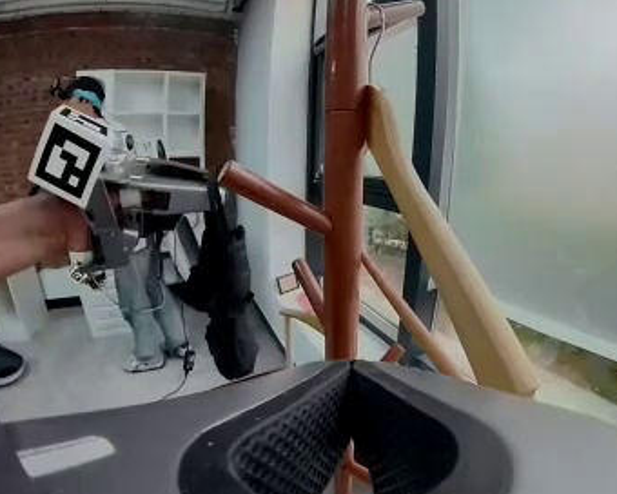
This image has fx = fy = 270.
Q: I need to know: is the point at (258, 258) over 100 centimetres from the camera? Yes or no?
A: Yes.
Q: Based on this photo, what's the distance between the stand at pixel (345, 22) and the umbrella at pixel (222, 287) (cm)?
A: 31.5
Q: Is the umbrella at pixel (222, 287) or is the stand at pixel (345, 22) the farther one from the camera?
A: umbrella
Q: What's the z-distance of the point at (587, 262) from the camera (cm)?
A: 49.1
Q: i need the depth for the point at (265, 29)
[cm]
A: 145.1
Q: How much extra depth does the point at (436, 98) have over the point at (416, 193) (cm)?
A: 61.4
Q: What depth does the camera see the point at (191, 149) at (cm)?
A: 213.1
Q: How far back from the lens is the point at (244, 33) (cm)?
A: 197.9
